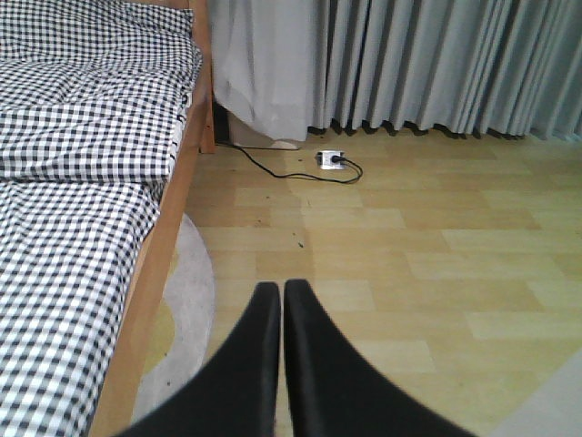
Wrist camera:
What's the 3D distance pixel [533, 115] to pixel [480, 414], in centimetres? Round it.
~161 centimetres
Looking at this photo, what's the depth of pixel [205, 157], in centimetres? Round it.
~201 centimetres
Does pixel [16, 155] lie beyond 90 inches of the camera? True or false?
false
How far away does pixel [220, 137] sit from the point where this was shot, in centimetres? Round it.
~209 centimetres
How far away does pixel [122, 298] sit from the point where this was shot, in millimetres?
~743 millimetres
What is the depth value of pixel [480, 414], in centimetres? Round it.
~107 centimetres
